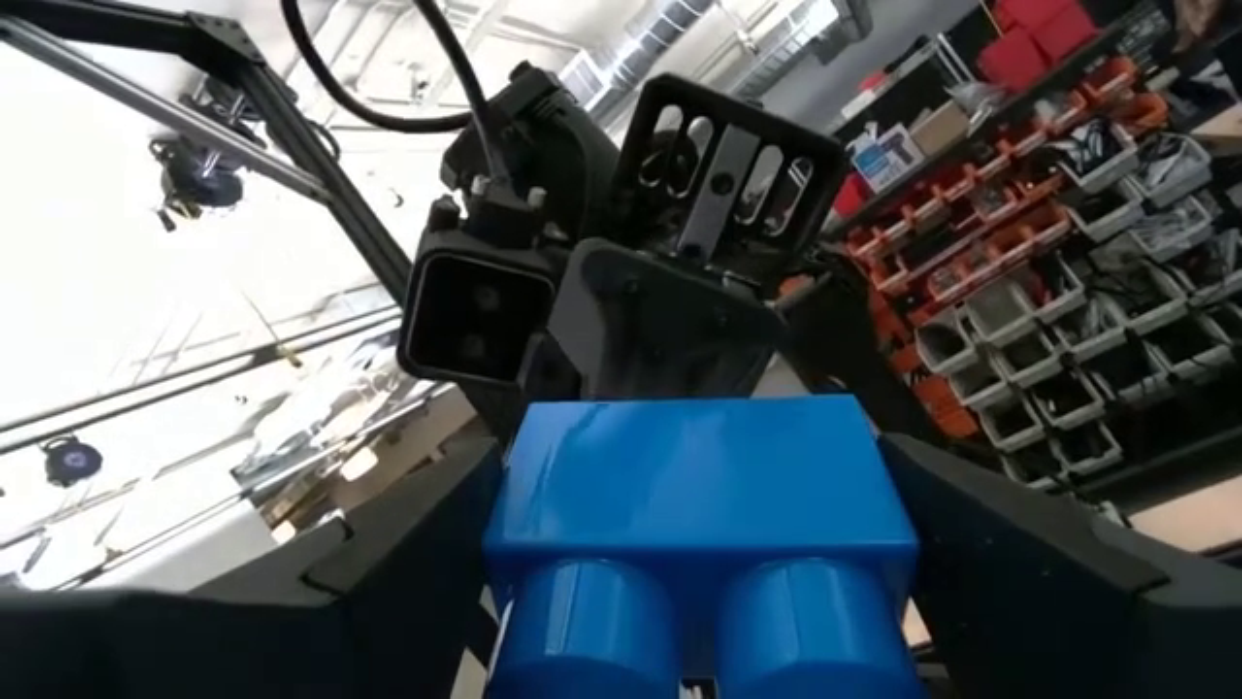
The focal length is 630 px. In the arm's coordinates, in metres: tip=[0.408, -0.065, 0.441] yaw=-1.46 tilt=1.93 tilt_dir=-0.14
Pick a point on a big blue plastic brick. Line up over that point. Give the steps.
Big blue plastic brick: pixel (701, 542)
Where the gripper would land: (684, 458)
Error right in the picture ≈ -0.005 m (measured parallel to the ground, though from here the point appears right of the landing spot)
Error up in the picture ≈ -0.021 m
Picture right, in the arm's axes = (cos(yaw), sin(yaw)) = (cos(-1.46), sin(-1.46)) = (0.111, -0.994)
Picture up, in the arm's axes = (-sin(yaw), cos(yaw)) = (0.994, 0.111)
Move = error right * picture right + error up * picture up = -0.005 * (0.111, -0.994) + (-0.021) * (0.994, 0.111) = (-0.021, 0.003) m
Goal = tip + move = (0.408, -0.065) + (-0.021, 0.003) = (0.387, -0.062) m
Length of the move = sqrt((-0.021)^2 + 0.003^2) = 0.021 m
Lined up before moving (within 0.02 m)? 0.021 >= 0.02, so no
